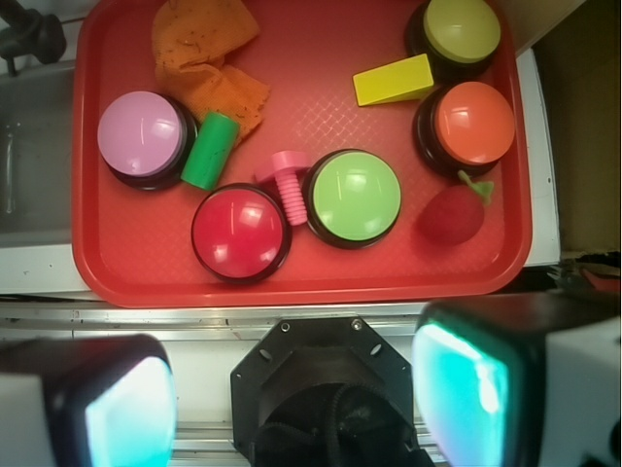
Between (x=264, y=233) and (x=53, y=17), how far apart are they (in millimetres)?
303

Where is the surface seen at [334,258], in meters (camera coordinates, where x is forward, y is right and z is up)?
(0.290, 0.036, -0.018)

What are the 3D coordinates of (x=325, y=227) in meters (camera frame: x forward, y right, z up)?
(0.260, 0.024, 0.009)

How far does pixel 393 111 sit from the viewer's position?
0.29m

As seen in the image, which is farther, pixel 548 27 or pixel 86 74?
pixel 86 74

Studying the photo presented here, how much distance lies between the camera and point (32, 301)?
30.3 cm

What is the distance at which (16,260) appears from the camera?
11.92 inches

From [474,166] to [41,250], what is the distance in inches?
16.28

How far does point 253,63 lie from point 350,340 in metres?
0.26

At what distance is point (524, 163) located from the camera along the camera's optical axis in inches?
10.91

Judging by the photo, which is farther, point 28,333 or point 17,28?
point 28,333

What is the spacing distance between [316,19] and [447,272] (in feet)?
0.87

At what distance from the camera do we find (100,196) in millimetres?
296

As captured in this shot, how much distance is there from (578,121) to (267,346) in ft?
1.14

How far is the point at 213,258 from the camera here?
0.26 meters

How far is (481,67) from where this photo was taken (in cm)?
27.7

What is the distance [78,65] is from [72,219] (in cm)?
14.7

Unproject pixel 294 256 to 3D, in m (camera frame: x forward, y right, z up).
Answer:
(0.290, 0.000, -0.016)

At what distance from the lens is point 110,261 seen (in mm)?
295

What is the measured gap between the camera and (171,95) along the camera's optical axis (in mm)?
280
